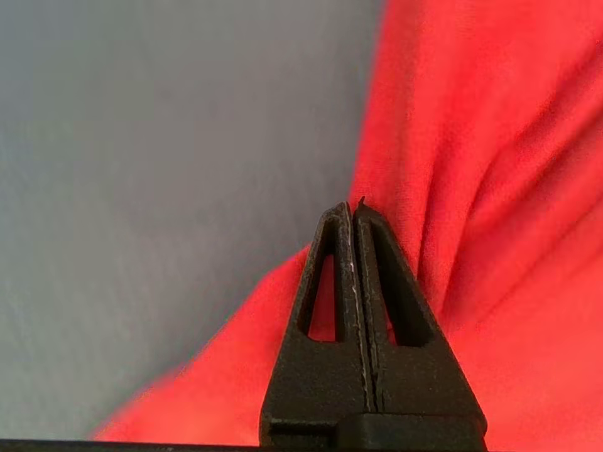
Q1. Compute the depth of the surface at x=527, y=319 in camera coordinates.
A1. 14.5 centimeters, roughly.

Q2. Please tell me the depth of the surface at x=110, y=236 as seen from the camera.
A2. Its depth is about 16.9 centimeters.

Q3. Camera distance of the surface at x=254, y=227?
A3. Close to 16.2 centimeters.

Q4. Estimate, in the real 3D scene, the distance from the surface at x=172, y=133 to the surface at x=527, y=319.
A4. 14.9 centimeters or so.

